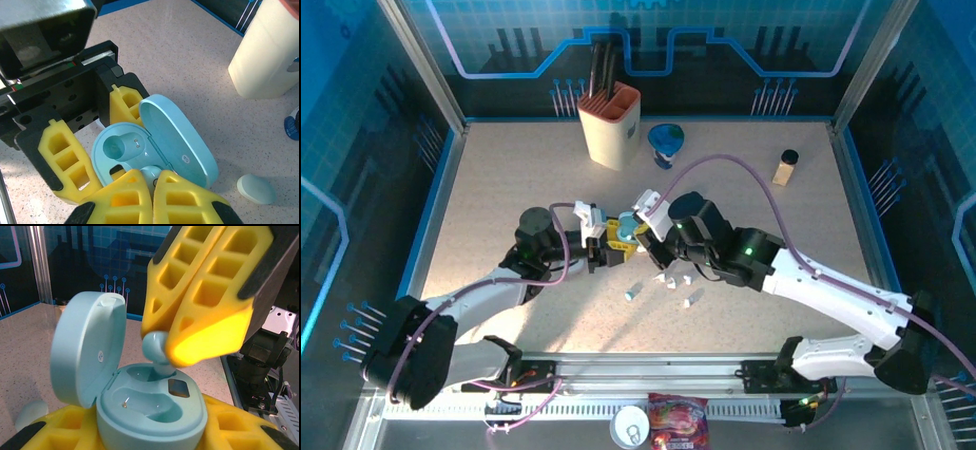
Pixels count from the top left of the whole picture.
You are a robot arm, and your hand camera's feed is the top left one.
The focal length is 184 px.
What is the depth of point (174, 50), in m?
0.52
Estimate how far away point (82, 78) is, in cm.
12.7
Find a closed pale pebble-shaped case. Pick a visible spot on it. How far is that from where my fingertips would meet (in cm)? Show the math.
Where the fingertips would meet: at (152, 181), depth ≈ 9.3 cm
Closed pale pebble-shaped case: at (256, 189), depth ≈ 31.1 cm
Ahead = object depth − fingertip depth = 31.1 − 9.3 = 21.8 cm
Right of the fingertips ≈ 18.1 cm
Down from the fingertips ≈ 9.5 cm
Distance = √(ahead² + right² + down²) = √(21.8² + 18.1² + 9.5²) = 29.9 cm
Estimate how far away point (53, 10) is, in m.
0.08
